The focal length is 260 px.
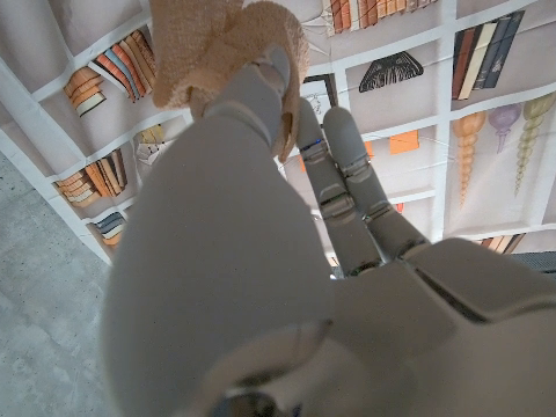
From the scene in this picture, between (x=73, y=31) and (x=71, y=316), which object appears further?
(x=71, y=316)

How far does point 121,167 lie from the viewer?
0.691 meters

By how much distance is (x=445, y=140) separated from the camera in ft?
1.728

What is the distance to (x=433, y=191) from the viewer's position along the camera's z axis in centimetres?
58.9

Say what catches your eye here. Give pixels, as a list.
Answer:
- crumpled adhesive wrap (202,52)

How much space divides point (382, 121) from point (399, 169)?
113 mm

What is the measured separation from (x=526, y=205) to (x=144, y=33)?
874 mm

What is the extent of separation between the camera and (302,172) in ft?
1.974

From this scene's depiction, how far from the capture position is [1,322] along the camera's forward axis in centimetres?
71.3

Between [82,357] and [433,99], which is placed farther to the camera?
[82,357]

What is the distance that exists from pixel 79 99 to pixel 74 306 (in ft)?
2.249

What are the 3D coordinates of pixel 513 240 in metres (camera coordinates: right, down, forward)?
(0.587, 0.073, 0.628)

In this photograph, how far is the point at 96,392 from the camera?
3.130 feet

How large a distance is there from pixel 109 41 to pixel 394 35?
1.773ft

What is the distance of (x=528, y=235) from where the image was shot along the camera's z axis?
2.018 feet

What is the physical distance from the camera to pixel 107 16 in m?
0.499

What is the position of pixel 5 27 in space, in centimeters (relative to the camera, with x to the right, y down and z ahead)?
(-53.6, -32.7, 52.6)

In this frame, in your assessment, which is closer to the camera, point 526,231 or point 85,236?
point 526,231
